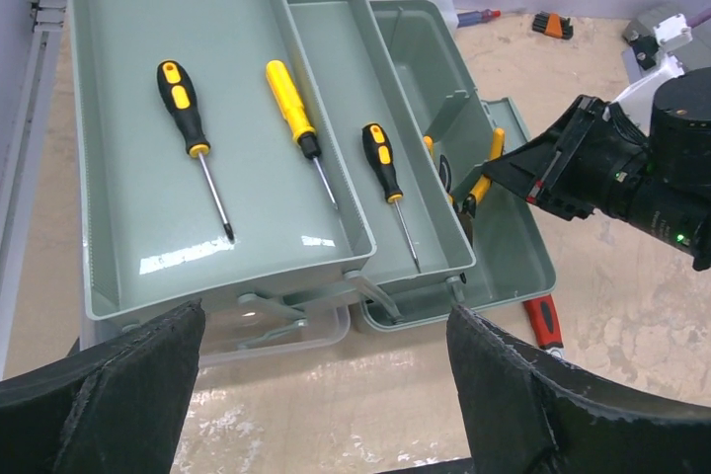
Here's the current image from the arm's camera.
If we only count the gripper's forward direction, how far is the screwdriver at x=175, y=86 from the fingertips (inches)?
~8.5 inches
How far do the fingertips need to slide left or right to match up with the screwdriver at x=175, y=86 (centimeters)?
12.2 centimeters to the left
